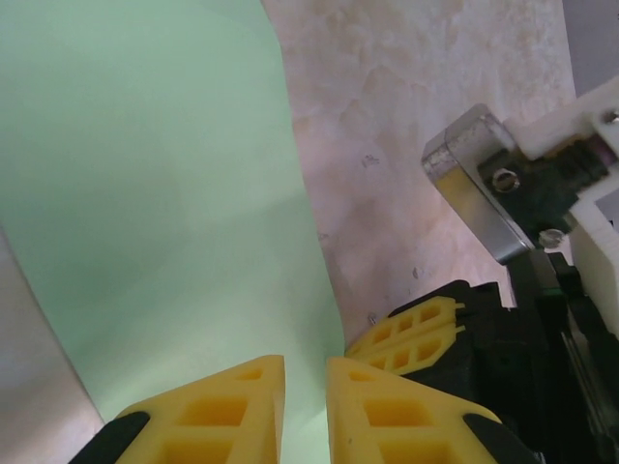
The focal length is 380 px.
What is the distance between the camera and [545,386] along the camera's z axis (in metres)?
0.11

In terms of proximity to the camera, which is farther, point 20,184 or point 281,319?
point 281,319

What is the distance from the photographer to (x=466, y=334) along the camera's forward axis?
0.12m

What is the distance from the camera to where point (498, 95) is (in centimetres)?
30.7

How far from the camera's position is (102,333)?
0.357ft

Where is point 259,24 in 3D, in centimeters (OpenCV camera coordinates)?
(-1.7, -8.4, 15.0)

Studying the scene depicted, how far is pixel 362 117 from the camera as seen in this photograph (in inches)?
7.48

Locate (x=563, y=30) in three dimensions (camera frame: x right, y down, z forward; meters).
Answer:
(0.307, -0.242, 0.444)

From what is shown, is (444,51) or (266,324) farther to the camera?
(444,51)

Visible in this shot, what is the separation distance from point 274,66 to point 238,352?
11.3 centimetres

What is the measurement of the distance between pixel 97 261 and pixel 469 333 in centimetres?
11.7

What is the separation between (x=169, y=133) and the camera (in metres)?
0.12

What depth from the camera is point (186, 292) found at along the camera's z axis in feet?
0.41

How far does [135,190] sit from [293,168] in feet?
0.21

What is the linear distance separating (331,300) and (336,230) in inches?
1.24

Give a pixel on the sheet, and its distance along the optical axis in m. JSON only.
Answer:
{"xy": [165, 194], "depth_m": 0.123}

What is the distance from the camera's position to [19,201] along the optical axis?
0.318 feet

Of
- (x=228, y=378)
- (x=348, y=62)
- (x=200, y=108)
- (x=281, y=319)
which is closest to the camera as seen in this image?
(x=228, y=378)
